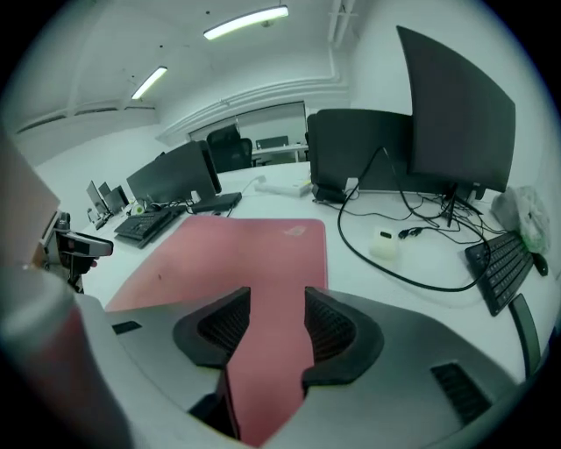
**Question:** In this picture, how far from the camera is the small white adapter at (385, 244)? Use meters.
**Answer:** 0.181

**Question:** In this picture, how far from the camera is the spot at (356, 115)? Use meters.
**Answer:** 0.260

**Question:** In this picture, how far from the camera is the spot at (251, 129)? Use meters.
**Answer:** 3.007

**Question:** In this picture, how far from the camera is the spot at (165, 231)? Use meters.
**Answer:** 0.380

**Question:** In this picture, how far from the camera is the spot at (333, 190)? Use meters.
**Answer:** 0.341

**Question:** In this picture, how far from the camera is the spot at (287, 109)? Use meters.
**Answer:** 2.593

